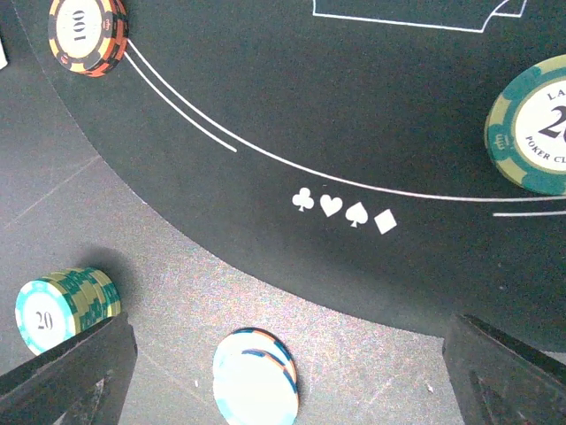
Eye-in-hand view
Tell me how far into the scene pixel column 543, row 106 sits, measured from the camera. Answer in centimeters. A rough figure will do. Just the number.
10

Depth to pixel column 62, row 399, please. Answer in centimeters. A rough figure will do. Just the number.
7

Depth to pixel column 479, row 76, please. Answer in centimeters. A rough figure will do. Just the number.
11

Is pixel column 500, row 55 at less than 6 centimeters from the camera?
no

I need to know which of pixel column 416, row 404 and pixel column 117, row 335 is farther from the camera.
pixel column 416, row 404

